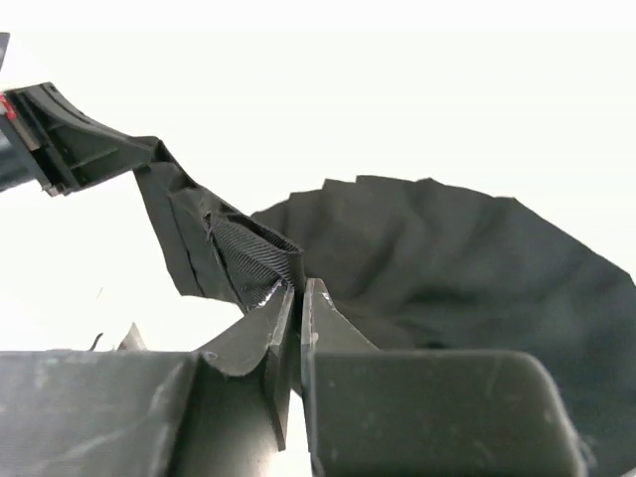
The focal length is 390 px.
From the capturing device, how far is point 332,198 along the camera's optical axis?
1.685 ft

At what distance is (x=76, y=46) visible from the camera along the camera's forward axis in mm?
710

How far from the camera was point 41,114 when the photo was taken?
0.370 metres

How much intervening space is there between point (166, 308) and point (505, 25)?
2.218 feet

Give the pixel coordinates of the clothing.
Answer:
(447,258)

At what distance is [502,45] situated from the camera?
43.9 cm

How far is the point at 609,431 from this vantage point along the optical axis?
297 millimetres

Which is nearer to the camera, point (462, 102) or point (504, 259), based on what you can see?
point (504, 259)

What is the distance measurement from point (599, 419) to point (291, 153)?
50.3cm

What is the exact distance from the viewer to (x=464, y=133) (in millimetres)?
434

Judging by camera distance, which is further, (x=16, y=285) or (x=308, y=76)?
(x=16, y=285)

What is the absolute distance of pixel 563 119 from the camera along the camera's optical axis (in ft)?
1.210

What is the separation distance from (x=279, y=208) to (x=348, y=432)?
539 millimetres

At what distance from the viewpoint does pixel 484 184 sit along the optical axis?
401mm

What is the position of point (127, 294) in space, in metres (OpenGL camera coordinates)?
(-0.411, -0.108, -0.834)

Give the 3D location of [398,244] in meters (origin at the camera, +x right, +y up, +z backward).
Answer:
(0.088, 0.000, -0.427)

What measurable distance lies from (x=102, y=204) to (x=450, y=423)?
93.6 cm

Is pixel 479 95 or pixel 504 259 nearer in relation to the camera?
pixel 504 259
